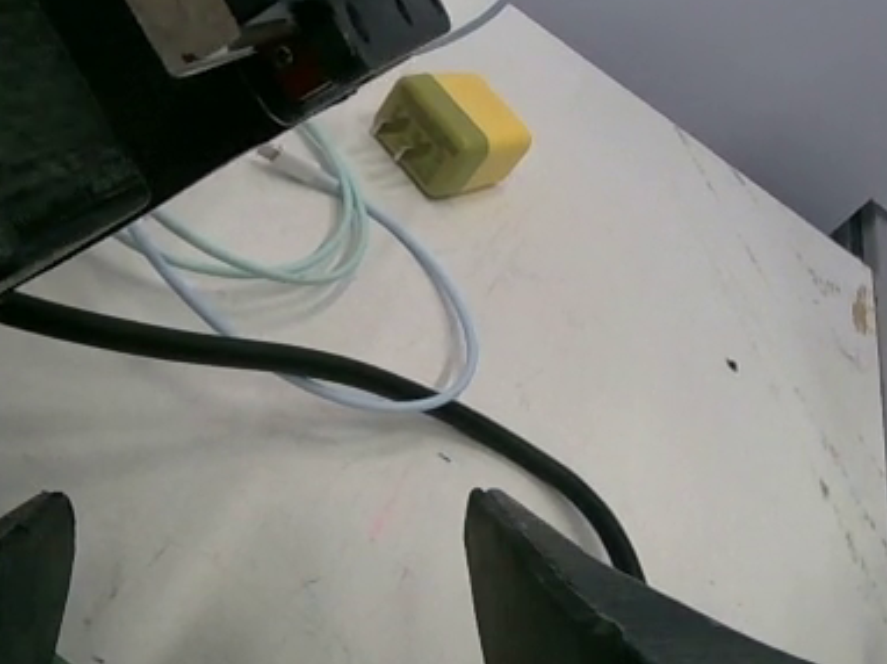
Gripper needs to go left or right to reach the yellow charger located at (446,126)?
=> right
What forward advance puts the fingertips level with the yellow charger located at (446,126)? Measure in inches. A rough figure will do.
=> roughly 8 in
